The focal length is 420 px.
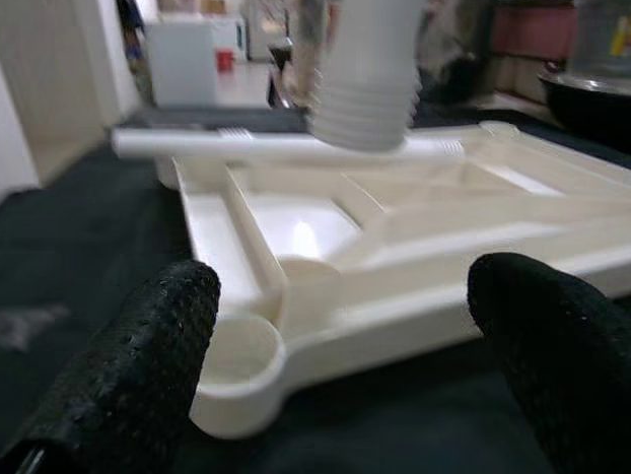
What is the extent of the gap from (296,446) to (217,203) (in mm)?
230

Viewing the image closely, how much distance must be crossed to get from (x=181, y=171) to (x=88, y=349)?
0.35 m

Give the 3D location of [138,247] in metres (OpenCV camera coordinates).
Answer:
(-0.137, 0.008, 0.320)

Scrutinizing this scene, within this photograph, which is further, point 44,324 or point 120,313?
point 44,324

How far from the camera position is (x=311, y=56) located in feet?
2.85

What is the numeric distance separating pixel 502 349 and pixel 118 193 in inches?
15.86

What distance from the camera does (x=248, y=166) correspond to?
0.40 metres

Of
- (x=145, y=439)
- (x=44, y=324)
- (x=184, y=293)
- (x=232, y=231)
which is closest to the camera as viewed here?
(x=145, y=439)

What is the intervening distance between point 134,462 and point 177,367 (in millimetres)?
17

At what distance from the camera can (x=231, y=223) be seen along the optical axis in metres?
0.32

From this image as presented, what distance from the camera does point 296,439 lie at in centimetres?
17.3

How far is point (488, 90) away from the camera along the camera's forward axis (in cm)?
89.7

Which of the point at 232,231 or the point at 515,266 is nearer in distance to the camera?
the point at 515,266

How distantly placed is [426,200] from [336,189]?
8.5 centimetres

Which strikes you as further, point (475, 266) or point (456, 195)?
point (456, 195)

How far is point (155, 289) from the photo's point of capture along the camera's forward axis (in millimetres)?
78

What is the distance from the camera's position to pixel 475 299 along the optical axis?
9.7cm

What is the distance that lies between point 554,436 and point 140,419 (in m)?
0.07

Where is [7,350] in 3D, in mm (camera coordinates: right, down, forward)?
(-163, 60, 218)

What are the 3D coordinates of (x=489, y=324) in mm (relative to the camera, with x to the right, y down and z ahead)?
(38, 19, 90)

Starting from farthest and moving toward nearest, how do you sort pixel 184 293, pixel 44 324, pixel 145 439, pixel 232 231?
1. pixel 232 231
2. pixel 44 324
3. pixel 184 293
4. pixel 145 439

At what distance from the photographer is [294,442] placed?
0.17 meters

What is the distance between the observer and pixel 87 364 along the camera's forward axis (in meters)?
0.06
